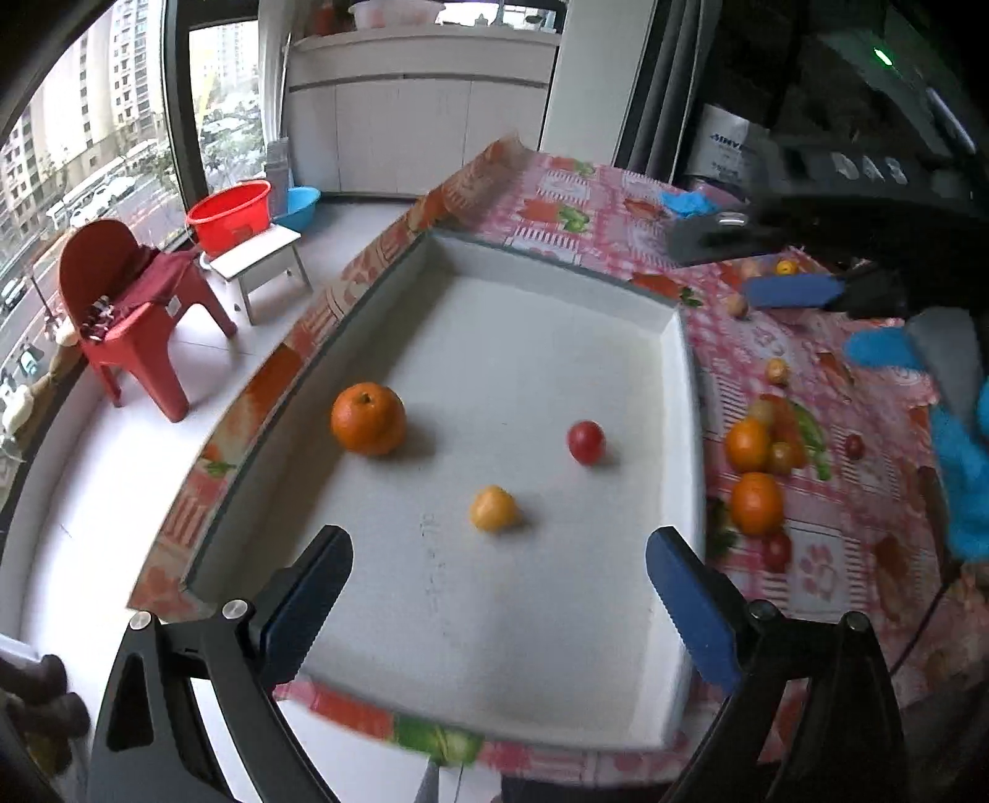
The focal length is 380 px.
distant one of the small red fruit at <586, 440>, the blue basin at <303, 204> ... The blue basin
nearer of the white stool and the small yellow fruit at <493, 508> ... The small yellow fruit
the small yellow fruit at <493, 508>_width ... 23 millimeters
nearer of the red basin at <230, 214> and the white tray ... The white tray
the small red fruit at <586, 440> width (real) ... 21 millimeters
